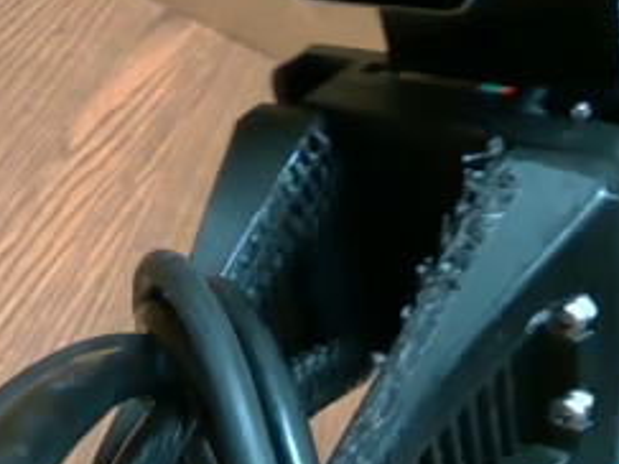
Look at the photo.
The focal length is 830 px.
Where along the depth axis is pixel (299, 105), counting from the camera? 16.8 centimeters
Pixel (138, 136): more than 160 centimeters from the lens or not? no
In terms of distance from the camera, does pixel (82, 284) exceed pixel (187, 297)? yes
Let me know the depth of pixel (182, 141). 69.8 centimeters
